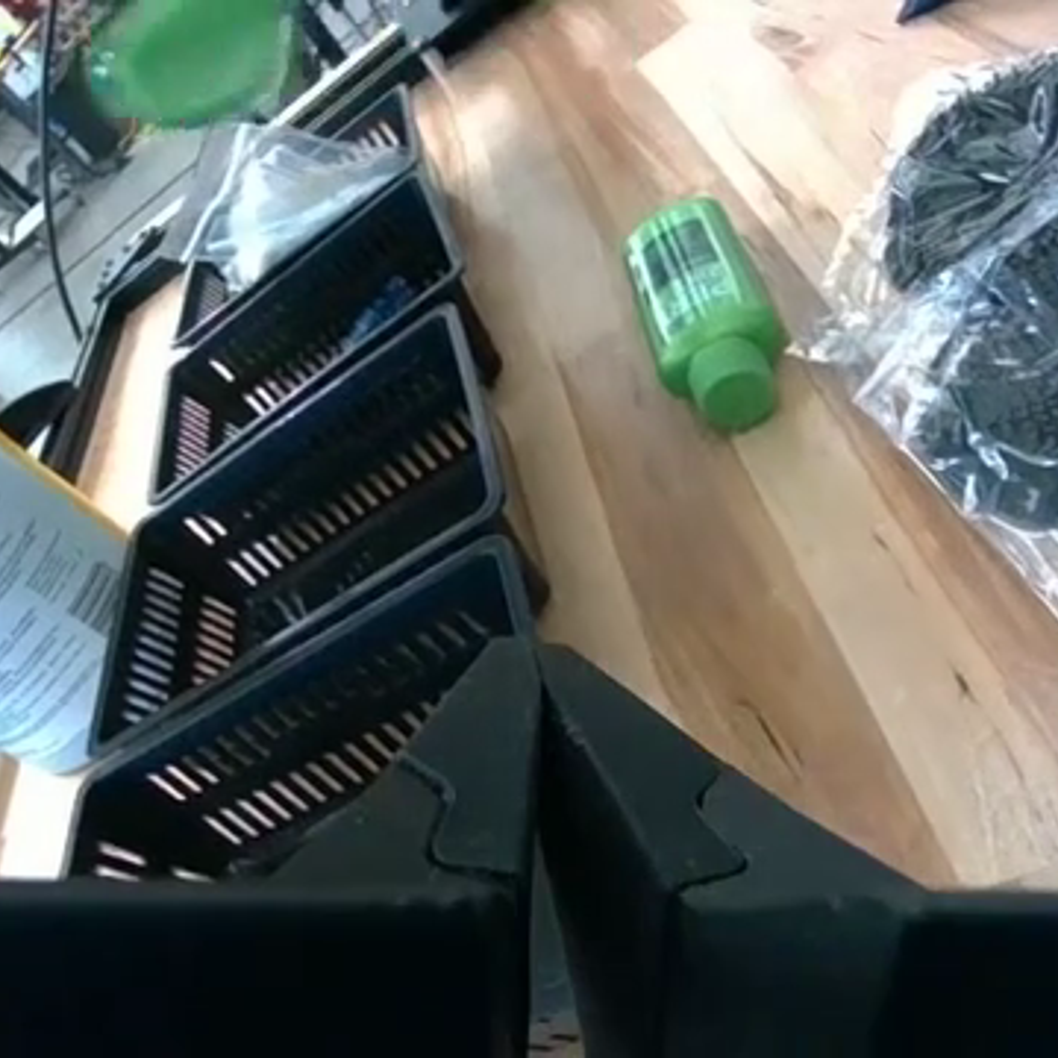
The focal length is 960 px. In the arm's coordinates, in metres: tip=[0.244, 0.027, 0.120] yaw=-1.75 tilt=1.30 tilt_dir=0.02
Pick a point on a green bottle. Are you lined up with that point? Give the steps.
Green bottle: pixel (709, 318)
Going straight down, the gripper lands at: (895, 1047)
Offset right in the picture ≈ 0.028 m, ignoring height (the point only appears left of the landing spot because of the viewpoint)
Offset up in the picture ≈ 0.189 m
Picture right, in the arm's axes = (cos(yaw), sin(yaw)) = (cos(-1.75), sin(-1.75)) = (-0.178, -0.984)
Picture up, in the arm's axes = (-sin(yaw), cos(yaw)) = (0.984, -0.178)
Move = offset right × picture right + offset up × picture up = 0.028 × (-0.178, -0.984) + 0.189 × (0.984, -0.178) = (0.181, -0.061) m
Target = tip + move = (0.244, 0.027) + (0.181, -0.061) = (0.425, -0.034) m
Length of the move = √(0.181² + (-0.061)²) = 0.191 m
Lined up (within 0.02 m)? 0.191 ≥ 0.02, so no
